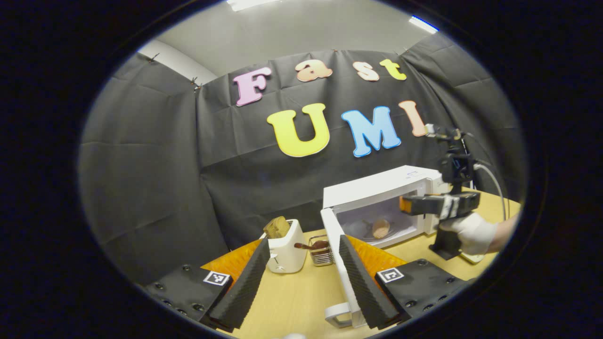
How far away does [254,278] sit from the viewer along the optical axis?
0.080 metres

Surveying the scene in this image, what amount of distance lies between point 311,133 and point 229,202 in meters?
0.652

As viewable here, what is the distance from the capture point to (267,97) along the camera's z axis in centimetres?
85.3

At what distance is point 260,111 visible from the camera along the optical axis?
0.841 m

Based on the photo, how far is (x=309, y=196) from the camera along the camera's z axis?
796mm

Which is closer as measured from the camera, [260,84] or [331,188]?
[331,188]

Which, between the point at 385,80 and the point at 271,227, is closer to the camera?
the point at 271,227

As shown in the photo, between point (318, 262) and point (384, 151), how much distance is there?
792 millimetres

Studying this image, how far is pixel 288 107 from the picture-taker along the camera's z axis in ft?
2.785

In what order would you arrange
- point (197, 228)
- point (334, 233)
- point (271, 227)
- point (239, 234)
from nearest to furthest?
1. point (334, 233)
2. point (271, 227)
3. point (197, 228)
4. point (239, 234)

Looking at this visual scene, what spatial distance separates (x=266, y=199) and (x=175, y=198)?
0.493m

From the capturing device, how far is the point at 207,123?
0.796 meters

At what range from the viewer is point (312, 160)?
82.3 centimetres

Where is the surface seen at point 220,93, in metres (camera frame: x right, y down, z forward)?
(-0.589, -0.652, 0.839)

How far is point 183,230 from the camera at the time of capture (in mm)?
509

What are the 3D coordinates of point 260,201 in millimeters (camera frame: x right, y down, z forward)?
(-220, 183, 786)

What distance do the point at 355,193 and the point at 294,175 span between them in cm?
40.6

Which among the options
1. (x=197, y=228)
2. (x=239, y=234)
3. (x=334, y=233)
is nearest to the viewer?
(x=334, y=233)

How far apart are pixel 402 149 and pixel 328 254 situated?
0.847 meters

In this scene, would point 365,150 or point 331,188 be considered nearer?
point 331,188

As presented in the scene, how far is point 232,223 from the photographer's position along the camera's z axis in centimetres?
77.9

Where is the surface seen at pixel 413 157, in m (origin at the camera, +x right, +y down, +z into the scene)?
(0.767, -0.111, 0.817)

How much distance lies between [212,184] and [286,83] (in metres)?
0.883
